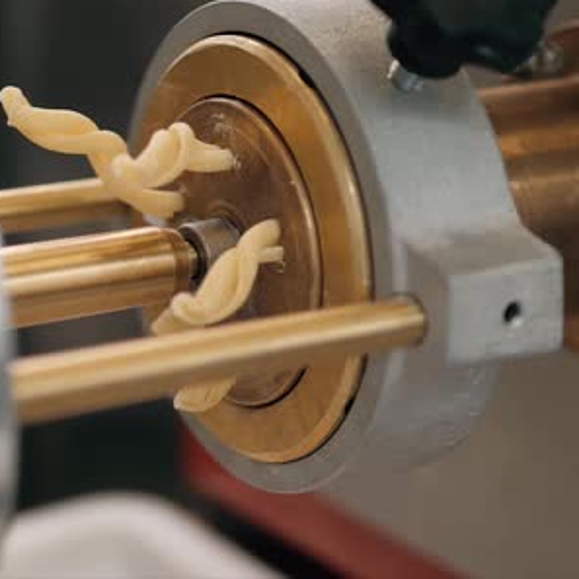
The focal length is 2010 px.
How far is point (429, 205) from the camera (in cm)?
41.1
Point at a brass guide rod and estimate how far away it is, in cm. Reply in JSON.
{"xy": [207, 357], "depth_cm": 37.6}
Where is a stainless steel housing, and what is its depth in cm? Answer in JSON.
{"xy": [410, 238], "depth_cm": 40.6}
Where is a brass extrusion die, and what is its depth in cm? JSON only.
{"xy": [308, 219], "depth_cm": 42.6}
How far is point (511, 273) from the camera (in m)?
0.402
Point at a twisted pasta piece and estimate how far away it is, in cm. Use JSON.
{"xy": [115, 154], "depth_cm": 44.5}
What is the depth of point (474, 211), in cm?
41.6
